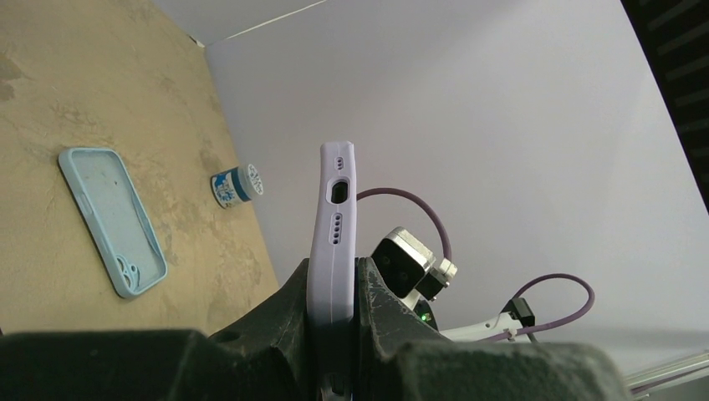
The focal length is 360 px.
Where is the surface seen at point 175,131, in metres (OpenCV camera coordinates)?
(-0.287, -0.112, 0.554)

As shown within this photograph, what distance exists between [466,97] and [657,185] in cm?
43.8

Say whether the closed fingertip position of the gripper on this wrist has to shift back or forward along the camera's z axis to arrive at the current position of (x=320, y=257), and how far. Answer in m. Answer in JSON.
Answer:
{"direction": "back", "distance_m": 0.052}

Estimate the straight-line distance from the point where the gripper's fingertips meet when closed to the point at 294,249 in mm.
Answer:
677

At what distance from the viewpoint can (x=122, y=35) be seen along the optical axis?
0.50m

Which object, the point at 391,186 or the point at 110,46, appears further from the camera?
the point at 391,186

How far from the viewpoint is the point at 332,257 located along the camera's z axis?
0.316 ft

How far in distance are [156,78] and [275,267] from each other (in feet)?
1.45

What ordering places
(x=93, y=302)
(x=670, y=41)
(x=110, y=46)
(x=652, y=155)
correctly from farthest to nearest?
(x=670, y=41) → (x=652, y=155) → (x=110, y=46) → (x=93, y=302)

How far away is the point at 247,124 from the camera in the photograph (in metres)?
0.82

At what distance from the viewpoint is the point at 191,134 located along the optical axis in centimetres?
60.9

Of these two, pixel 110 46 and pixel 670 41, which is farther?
pixel 670 41

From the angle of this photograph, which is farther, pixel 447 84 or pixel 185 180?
pixel 447 84

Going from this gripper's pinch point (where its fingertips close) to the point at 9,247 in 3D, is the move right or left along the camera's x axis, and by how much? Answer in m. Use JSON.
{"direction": "left", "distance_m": 0.245}

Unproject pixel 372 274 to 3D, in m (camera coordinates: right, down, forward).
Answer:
(0.004, 0.023, 0.119)

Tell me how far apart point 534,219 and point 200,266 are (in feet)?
2.16

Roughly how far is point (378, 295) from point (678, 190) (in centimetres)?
92.4

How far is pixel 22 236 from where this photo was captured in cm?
26.8

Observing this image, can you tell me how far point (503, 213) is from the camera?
77.4 cm

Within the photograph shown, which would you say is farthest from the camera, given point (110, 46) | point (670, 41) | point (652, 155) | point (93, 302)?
point (670, 41)

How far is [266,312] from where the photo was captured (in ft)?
0.28

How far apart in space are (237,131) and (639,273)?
924 mm

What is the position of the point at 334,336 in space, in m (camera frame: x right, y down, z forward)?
(-0.006, 0.033, 0.088)

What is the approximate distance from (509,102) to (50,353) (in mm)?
860

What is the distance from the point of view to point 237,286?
58.7 centimetres

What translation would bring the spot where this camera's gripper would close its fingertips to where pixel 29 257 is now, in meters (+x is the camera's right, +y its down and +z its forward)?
(-0.241, 0.015, 0.120)

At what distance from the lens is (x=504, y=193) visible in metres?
0.78
